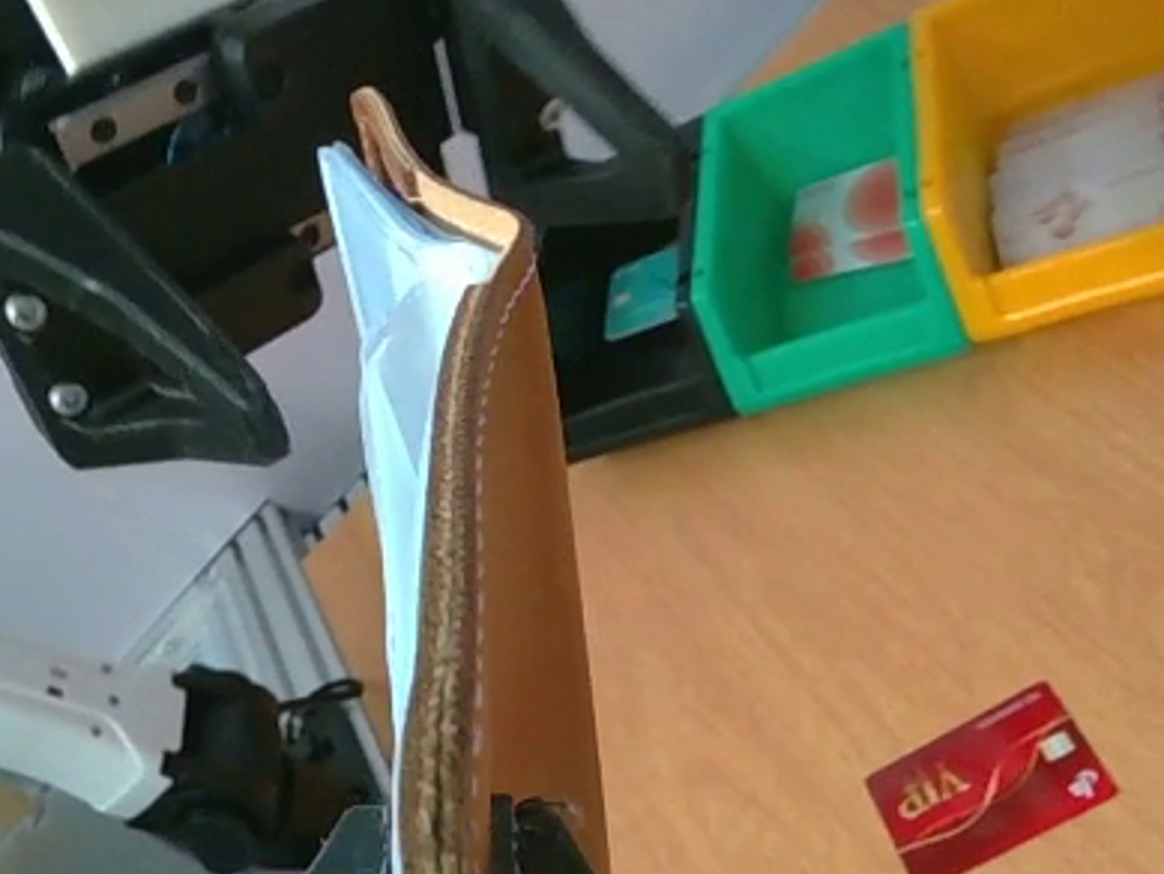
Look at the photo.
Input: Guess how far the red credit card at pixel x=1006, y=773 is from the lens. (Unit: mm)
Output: 462 millimetres.
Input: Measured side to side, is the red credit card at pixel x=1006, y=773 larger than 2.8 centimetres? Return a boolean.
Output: True
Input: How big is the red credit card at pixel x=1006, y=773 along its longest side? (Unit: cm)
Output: 8.3 centimetres.
